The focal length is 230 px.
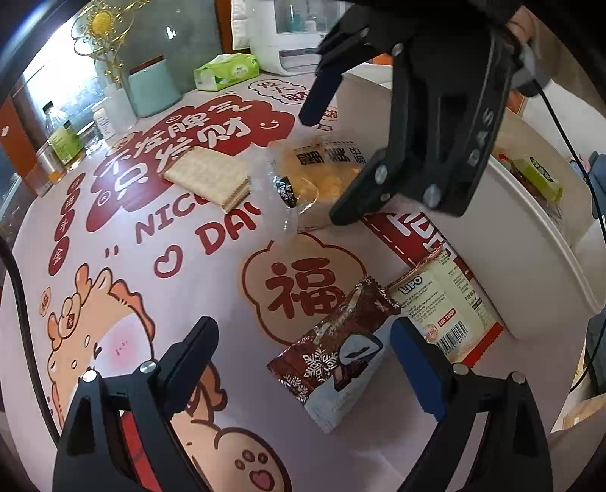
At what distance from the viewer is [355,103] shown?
0.17 metres

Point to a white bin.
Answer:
[530,242]

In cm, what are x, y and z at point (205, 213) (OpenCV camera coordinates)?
(-8.1, -3.7, 18.3)

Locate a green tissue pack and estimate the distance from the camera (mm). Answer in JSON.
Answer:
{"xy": [225, 70], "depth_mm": 351}

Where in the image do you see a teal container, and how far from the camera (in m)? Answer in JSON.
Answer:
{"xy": [153, 87], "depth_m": 0.307}

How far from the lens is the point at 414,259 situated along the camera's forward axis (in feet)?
0.50

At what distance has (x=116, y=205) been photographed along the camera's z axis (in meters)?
0.20

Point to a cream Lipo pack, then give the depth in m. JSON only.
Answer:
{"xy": [447, 303], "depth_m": 0.119}

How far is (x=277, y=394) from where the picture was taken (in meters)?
0.11

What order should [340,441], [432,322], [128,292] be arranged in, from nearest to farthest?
[340,441] < [432,322] < [128,292]

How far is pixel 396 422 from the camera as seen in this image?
0.321 ft

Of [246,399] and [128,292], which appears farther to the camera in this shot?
[128,292]

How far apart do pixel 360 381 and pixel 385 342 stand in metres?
0.02

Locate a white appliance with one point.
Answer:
(280, 38)

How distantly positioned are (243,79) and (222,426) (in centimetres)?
57.9

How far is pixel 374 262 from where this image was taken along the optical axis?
0.501 ft

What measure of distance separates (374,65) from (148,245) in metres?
0.30

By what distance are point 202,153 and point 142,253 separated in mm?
120

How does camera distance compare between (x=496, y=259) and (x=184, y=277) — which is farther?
(x=184, y=277)

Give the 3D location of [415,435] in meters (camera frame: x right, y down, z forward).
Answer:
(0.065, 0.102, 0.091)

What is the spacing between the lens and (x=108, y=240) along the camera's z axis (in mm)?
176

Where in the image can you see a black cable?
(23, 303)

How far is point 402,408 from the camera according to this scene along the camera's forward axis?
0.10 m
